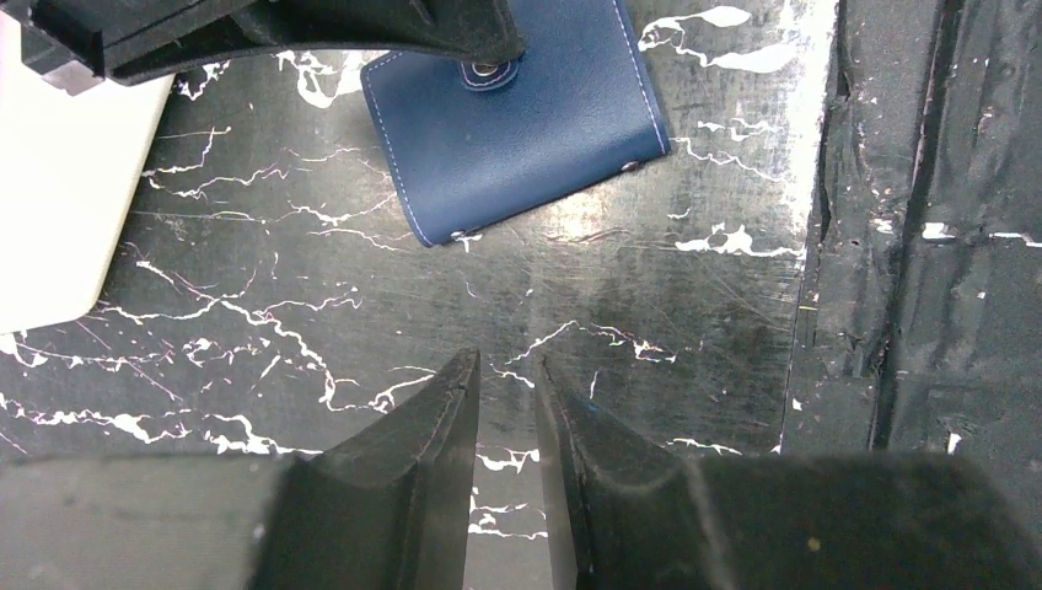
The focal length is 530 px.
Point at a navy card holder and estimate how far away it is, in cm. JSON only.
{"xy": [508, 134], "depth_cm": 20.3}
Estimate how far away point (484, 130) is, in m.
0.205
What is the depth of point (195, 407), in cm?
29.4
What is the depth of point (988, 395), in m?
0.181
